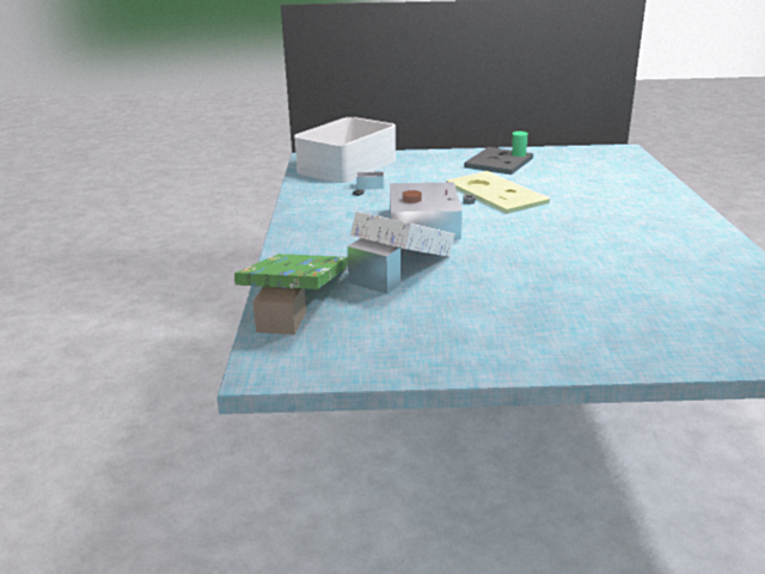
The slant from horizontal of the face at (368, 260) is 90°.
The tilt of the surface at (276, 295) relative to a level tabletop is 0°.
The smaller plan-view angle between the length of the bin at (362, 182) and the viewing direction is 89°.
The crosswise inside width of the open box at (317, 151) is 0.146 m.
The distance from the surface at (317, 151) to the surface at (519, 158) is 0.492 m.
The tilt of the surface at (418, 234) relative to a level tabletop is 90°.
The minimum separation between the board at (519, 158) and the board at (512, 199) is 0.031 m.
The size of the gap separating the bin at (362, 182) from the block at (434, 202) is 0.131 m.
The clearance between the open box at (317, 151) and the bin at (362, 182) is 0.027 m.
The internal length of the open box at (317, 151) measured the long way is 0.212 m.
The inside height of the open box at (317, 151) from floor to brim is 0.085 m.
